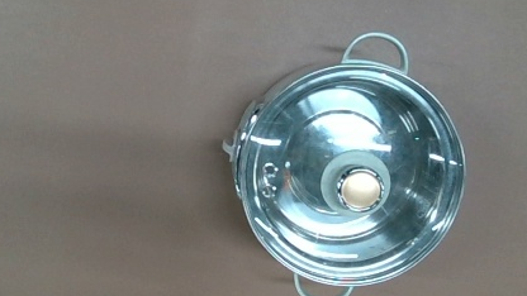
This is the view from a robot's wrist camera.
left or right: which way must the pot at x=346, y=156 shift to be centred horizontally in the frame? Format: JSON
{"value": "left"}

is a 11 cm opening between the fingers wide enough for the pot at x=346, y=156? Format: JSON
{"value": false}

